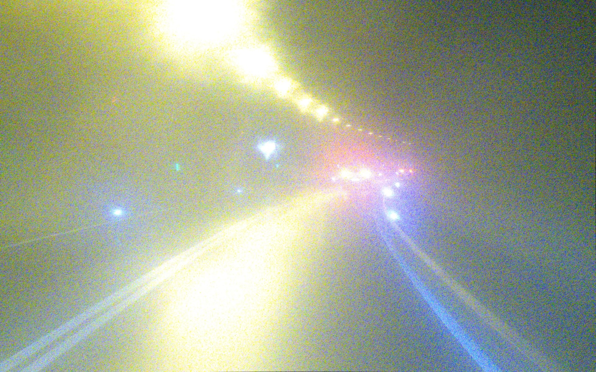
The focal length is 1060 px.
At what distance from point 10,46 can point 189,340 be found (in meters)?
15.5

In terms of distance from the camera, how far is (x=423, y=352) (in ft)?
29.5

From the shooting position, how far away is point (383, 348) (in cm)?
895

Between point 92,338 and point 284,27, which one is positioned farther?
point 284,27

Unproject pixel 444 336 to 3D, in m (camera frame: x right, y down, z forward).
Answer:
(1.33, 1.38, 9.58)

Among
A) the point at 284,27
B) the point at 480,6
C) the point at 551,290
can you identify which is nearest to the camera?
the point at 551,290

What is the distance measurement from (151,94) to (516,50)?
23659 mm

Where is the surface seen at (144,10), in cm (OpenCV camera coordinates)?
(-341, -386, 2395)

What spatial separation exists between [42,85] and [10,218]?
392cm

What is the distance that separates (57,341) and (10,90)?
1589cm

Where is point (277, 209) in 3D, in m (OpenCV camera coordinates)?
(-0.64, 0.91, 35.98)

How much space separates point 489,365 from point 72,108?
22716mm

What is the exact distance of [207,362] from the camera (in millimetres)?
8125

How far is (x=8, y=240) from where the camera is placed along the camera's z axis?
19.4 m

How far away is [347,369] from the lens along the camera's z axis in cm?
817

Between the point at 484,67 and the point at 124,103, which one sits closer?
the point at 484,67

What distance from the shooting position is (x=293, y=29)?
27.7 m

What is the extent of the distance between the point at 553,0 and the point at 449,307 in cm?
445

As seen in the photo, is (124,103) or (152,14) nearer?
(152,14)

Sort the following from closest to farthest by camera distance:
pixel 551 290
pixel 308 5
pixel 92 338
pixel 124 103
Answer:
1. pixel 92 338
2. pixel 551 290
3. pixel 308 5
4. pixel 124 103

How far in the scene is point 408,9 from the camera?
78.3 feet

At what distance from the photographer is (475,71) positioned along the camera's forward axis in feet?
72.1

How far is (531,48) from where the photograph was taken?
1548 centimetres
